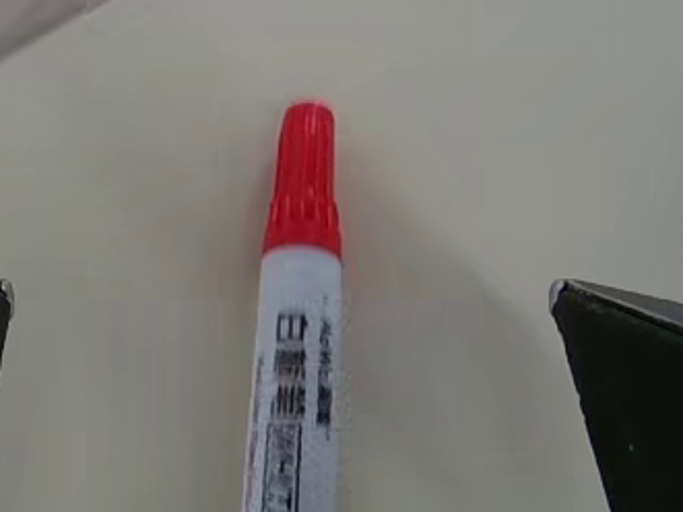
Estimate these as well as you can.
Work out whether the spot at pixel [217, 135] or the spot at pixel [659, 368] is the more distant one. The spot at pixel [217, 135].
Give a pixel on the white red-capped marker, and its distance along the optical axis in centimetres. [287, 455], 12.2 cm
